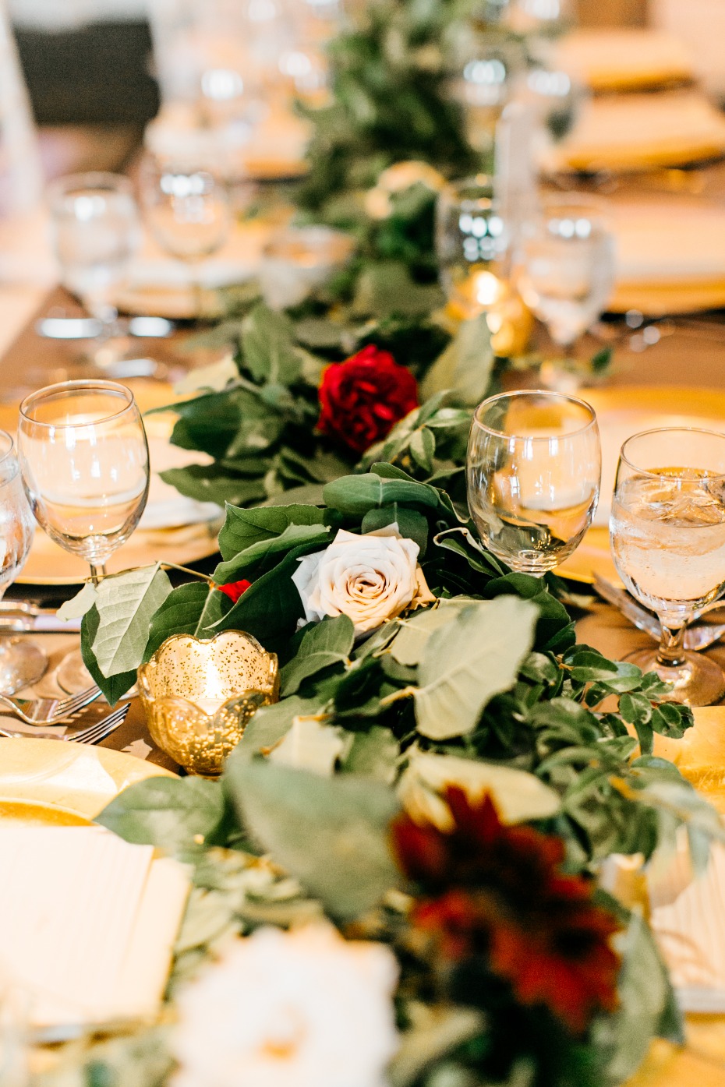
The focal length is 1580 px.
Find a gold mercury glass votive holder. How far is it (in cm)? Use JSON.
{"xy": [206, 696], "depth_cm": 82.8}
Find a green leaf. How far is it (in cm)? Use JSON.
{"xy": [321, 830], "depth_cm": 64.3}
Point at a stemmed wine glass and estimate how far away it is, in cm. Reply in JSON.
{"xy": [85, 470], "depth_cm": 93.0}
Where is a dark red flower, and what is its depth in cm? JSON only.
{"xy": [512, 908], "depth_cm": 63.6}
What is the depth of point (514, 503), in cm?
88.0
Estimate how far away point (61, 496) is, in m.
0.926
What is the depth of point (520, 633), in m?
0.721
